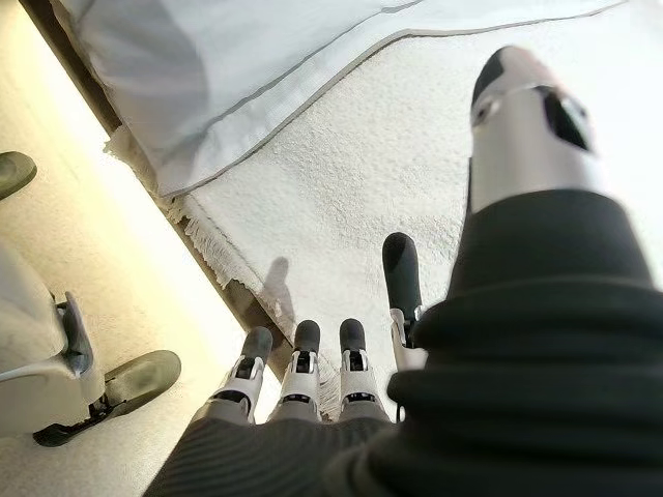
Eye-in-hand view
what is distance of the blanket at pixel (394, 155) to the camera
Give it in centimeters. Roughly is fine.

30 cm

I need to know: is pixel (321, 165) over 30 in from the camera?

No

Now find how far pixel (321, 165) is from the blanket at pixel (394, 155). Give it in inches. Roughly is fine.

3 in

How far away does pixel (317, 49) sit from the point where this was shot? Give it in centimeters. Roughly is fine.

30 cm

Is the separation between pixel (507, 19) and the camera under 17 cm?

No

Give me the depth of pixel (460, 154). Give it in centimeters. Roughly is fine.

29 cm

